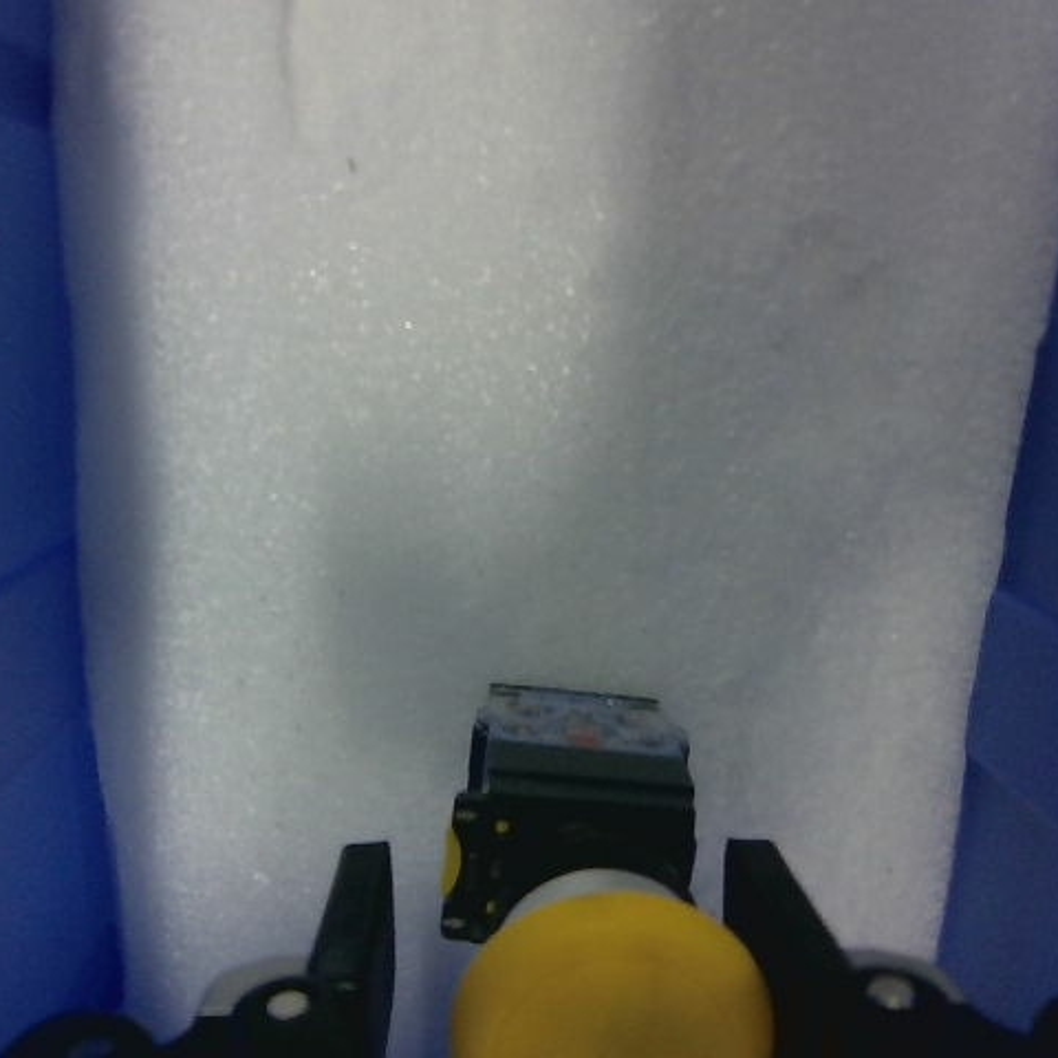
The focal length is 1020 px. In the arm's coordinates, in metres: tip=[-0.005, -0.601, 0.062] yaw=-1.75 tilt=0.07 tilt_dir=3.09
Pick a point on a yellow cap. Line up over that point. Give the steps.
Yellow cap: pixel (613, 981)
Where the gripper would land: (540, 802)
Offset right in the picture ≈ 0.004 m
Offset up in the picture ≈ 0.013 m, ignoring height (the point only appears below the landing spot because of the viewpoint)
Picture right, in the arm's axes = (cos(yaw), sin(yaw)) = (cos(-1.75), sin(-1.75)) = (-0.178, -0.984)
Picture up, in the arm's axes = (-sin(yaw), cos(yaw)) = (0.984, -0.178)
Move = offset right × picture right + offset up × picture up = 0.004 × (-0.178, -0.984) + 0.013 × (0.984, -0.178) = (0.012, -0.006) m
Target = tip + move = (-0.005, -0.601) + (0.012, -0.006) = (0.007, -0.607) m
Length of the move = √(0.012² + (-0.006)²) = 0.013 m
Lined up to begin with (within 0.02 m)? 0.013 < 0.02, so yes
